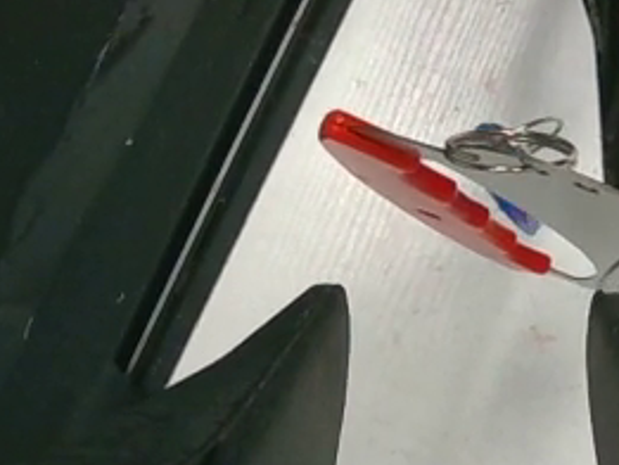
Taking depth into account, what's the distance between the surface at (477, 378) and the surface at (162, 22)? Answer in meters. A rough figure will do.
0.20 metres
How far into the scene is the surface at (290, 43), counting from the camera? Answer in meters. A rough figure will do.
0.39 metres
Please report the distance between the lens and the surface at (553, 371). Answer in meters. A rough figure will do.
0.34 metres
